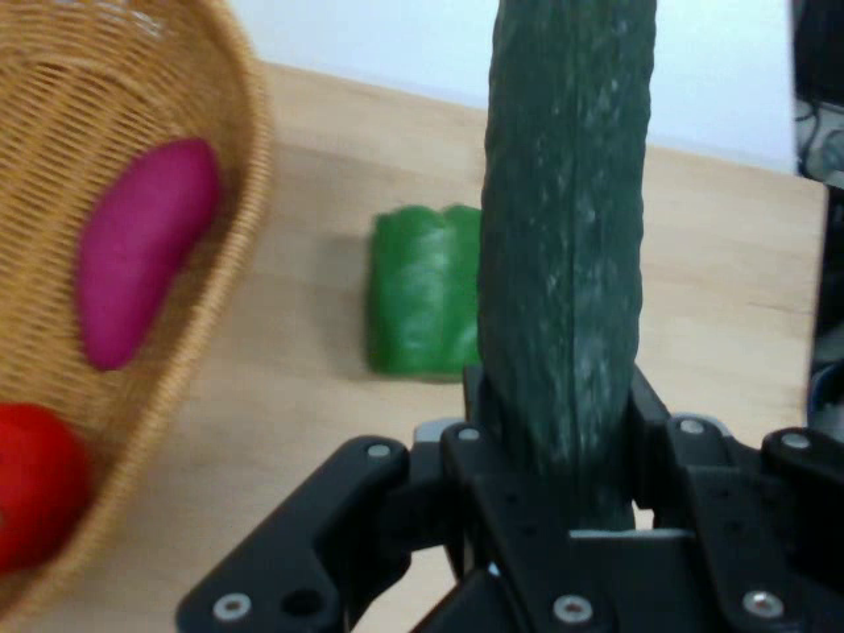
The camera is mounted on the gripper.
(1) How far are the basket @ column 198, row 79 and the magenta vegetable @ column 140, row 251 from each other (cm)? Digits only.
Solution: 10.5
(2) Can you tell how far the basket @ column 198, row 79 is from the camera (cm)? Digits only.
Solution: 41.2
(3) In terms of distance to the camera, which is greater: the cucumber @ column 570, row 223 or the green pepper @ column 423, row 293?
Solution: green pepper
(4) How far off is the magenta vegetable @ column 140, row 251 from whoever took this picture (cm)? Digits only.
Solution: 36.2
